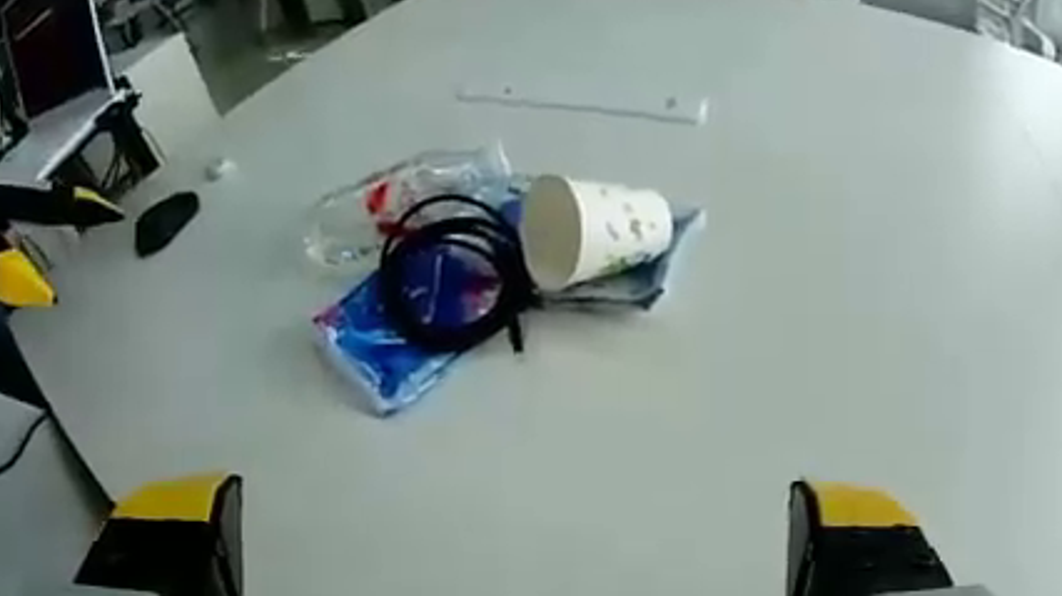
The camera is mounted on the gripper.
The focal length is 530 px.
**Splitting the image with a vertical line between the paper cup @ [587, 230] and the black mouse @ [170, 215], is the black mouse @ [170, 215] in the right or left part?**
Left.

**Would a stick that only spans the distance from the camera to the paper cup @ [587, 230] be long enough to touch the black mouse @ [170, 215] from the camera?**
No.

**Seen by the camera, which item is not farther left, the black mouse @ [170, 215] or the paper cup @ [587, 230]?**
The paper cup.

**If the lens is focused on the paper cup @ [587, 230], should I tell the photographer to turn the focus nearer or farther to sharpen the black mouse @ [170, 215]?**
Farther.

